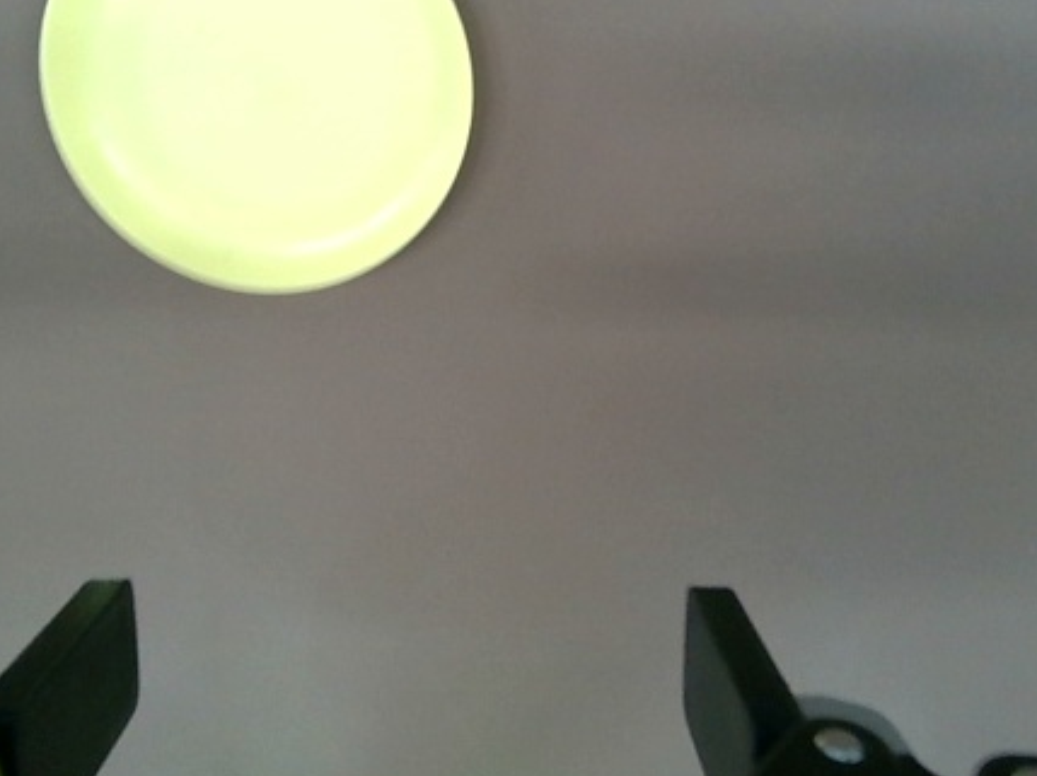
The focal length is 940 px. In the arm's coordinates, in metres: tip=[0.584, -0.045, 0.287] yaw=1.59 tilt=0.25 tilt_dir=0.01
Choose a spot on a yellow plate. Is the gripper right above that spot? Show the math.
Yellow plate: pixel (259, 59)
Spot straight below the gripper: (452, 183)
Offset right in the image ≈ -0.083 m
Offset up in the image ≈ 0.056 m
Image right, in the arm's axes = (cos(yaw), sin(yaw)) = (cos(1.59), sin(1.59)) = (-0.019, 1.000)
Image up, in the arm's axes = (-sin(yaw), cos(yaw)) = (-1.000, -0.019)
Move = offset right × image right + offset up × image up = -0.083 × (-0.019, 1.000) + 0.056 × (-1.000, -0.019) = (-0.054, -0.084) m
New position = tip + move = (0.584, -0.045) + (-0.054, -0.084) = (0.530, -0.129) m
Length of the move = √((-0.054)² + (-0.084)²) = 0.100 m
Lined up (within 0.02 m)? 0.100 ≥ 0.02, so no
